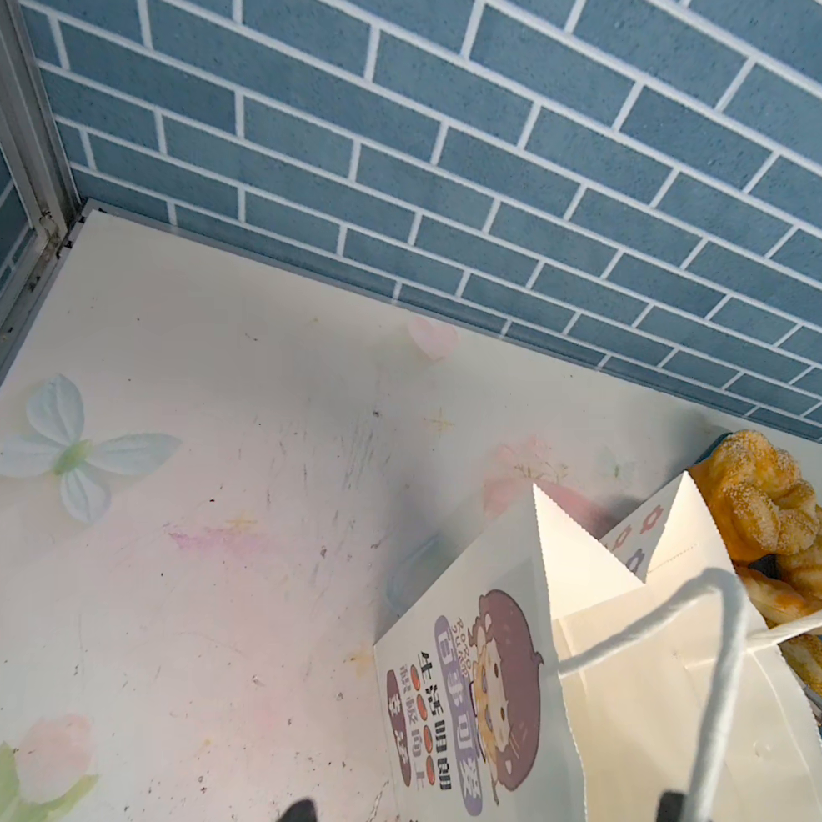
Prompt: Tell the distance of the fingers tips to the cartoon girl at (510, 726). (Unit: inches) A rough figure will do. Digits only.
Response: 4

